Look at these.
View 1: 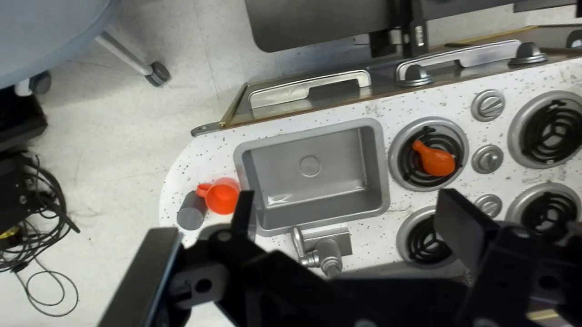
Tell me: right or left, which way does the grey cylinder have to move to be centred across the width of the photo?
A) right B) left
A
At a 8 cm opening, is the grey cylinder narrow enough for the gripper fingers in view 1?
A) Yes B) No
A
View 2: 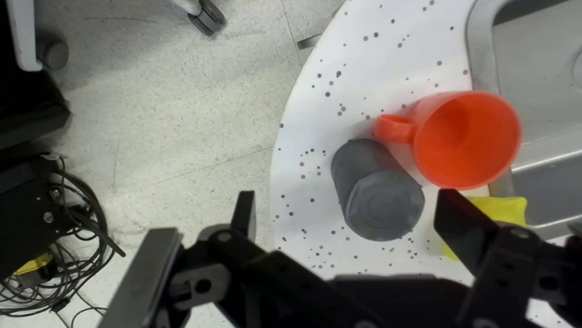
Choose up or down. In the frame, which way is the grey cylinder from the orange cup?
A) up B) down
B
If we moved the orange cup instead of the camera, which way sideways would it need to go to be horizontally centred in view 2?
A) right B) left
B
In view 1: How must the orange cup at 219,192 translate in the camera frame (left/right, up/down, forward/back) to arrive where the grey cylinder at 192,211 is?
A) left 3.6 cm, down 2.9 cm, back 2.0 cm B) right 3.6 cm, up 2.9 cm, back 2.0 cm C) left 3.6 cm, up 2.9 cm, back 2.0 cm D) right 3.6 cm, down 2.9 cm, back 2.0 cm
A
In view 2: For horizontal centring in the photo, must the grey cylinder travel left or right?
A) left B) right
A
